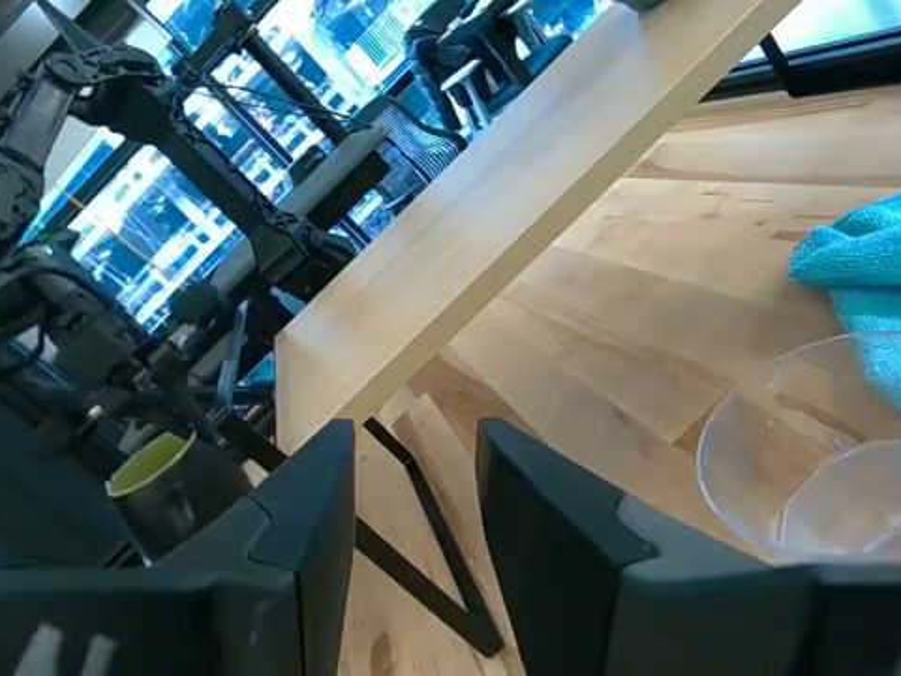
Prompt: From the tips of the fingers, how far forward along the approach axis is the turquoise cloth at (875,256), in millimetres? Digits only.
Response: 163

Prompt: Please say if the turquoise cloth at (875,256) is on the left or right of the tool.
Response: right

